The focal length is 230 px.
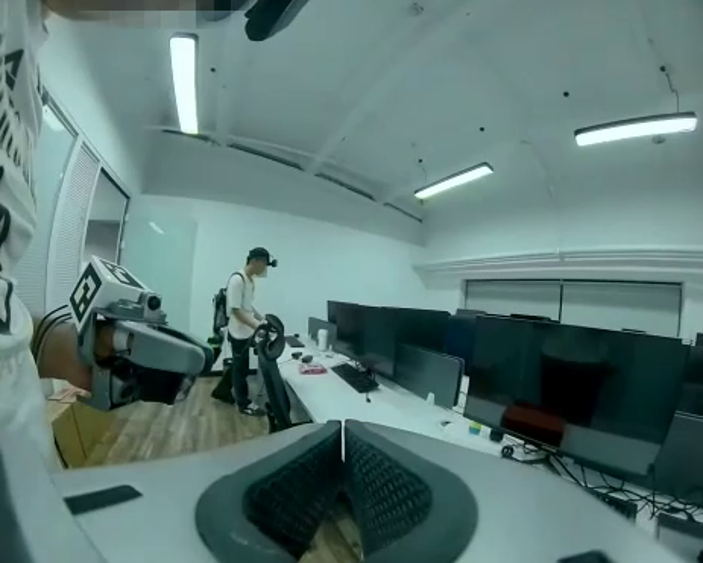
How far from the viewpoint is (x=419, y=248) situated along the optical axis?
4998mm

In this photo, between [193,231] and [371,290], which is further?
[371,290]

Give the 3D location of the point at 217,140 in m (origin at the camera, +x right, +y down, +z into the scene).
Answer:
(-1.968, -2.186, 2.924)

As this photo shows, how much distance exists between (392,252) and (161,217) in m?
3.930

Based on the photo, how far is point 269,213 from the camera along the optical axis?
338.0cm

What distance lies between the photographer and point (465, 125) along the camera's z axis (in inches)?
99.48

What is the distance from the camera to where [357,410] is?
3.067 ft

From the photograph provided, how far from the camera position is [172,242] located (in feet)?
8.575

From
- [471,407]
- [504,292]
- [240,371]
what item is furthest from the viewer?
[504,292]

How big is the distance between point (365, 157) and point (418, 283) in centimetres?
271.2

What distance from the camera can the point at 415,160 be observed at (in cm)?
344.7

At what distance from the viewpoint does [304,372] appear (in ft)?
4.458

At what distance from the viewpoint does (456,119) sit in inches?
97.00

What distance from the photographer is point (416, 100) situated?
232.0 cm

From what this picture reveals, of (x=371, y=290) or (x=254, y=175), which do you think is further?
(x=371, y=290)

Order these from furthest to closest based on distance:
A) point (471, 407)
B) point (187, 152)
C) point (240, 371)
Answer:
point (187, 152)
point (240, 371)
point (471, 407)

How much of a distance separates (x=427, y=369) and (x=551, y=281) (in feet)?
11.289

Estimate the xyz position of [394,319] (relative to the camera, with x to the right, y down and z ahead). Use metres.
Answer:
(0.226, 0.198, 1.189)

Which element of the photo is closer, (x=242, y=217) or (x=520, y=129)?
(x=520, y=129)

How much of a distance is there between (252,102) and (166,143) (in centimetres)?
148.2

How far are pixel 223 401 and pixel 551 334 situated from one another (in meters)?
2.892

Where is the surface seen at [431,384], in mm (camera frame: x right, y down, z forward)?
(413, 514, 1056)

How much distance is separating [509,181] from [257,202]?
159.20 inches
